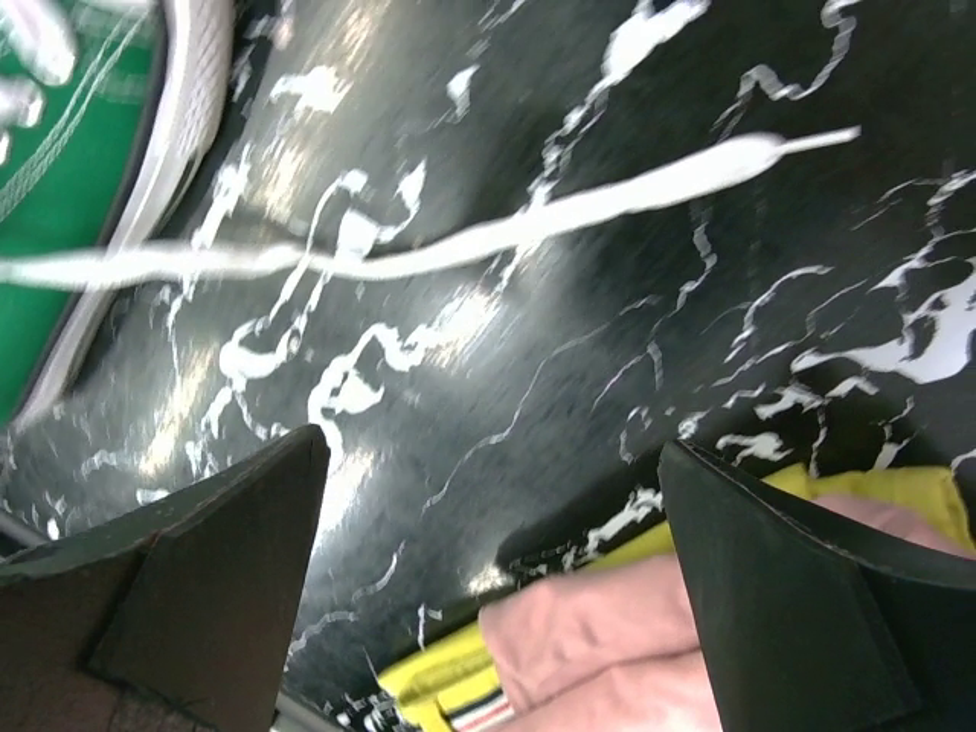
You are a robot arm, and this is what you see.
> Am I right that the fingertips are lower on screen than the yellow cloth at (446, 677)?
No.
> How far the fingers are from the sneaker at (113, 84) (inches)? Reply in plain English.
Right now, the sneaker at (113, 84) is 5.7 in from the gripper tips.
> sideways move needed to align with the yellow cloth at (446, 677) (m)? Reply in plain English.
The horizontal offset in the image from the tool tip to the yellow cloth at (446, 677) is 0.020 m to the left.
